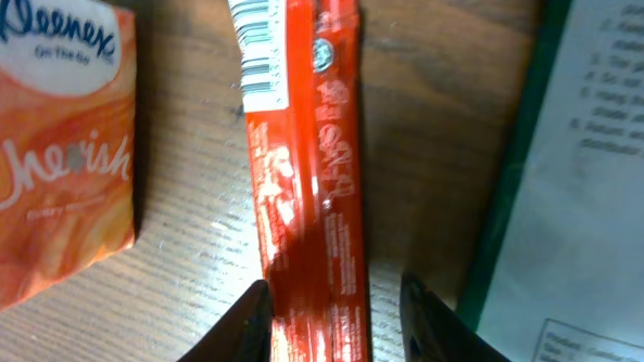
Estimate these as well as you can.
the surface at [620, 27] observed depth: 2.8 in.
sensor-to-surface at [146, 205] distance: 4.6 in.
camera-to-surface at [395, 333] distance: 4.1 in.
